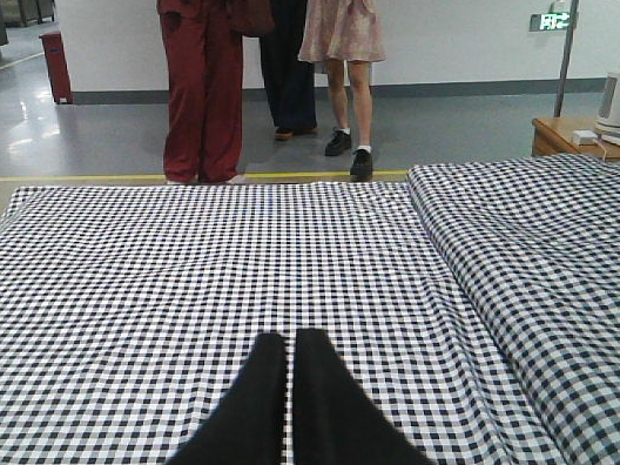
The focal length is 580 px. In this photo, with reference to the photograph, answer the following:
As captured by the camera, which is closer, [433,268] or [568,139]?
[433,268]

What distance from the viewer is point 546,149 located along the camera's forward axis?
199.7 cm

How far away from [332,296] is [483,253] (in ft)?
0.883

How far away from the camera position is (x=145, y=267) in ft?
3.679

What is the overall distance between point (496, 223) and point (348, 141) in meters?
2.421

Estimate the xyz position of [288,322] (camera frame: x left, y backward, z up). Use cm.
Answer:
(3.6, -94.5, -14.6)

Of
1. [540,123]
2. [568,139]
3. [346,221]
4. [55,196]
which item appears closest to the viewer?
[346,221]

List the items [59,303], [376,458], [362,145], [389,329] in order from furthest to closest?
[362,145] → [59,303] → [389,329] → [376,458]

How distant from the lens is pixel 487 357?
33.58 inches

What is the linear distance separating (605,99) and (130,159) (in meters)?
2.498

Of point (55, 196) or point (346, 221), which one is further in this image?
point (55, 196)

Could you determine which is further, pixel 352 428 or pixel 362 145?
pixel 362 145

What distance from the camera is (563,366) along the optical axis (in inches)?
28.61

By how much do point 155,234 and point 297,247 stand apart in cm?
31.9

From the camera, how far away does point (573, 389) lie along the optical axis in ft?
2.280

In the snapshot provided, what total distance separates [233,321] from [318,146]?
270.5 centimetres

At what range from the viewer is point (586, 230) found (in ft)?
3.509

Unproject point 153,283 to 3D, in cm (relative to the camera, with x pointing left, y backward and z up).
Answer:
(28.8, -106.1, -9.4)

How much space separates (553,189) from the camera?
1.246 metres

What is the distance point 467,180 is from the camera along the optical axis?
135.0 centimetres

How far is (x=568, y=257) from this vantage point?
0.985m

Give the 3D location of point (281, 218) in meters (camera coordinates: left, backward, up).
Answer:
(0.066, -1.317, 0.030)

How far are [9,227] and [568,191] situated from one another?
1214mm
